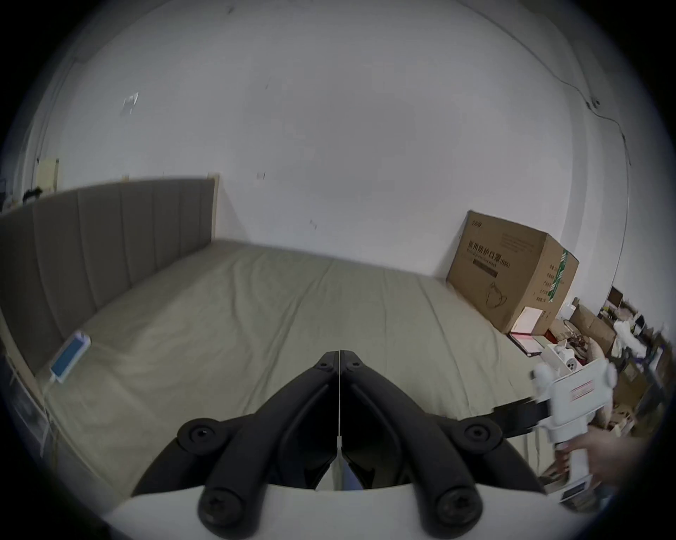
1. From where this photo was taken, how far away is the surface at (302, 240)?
110.6 centimetres
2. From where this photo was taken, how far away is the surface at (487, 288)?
85.5 centimetres
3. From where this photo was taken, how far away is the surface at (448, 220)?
110.1 centimetres
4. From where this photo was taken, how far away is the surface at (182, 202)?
66.2 centimetres
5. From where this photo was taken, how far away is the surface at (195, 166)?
88.4 centimetres
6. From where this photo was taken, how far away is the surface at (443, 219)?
109.7 centimetres
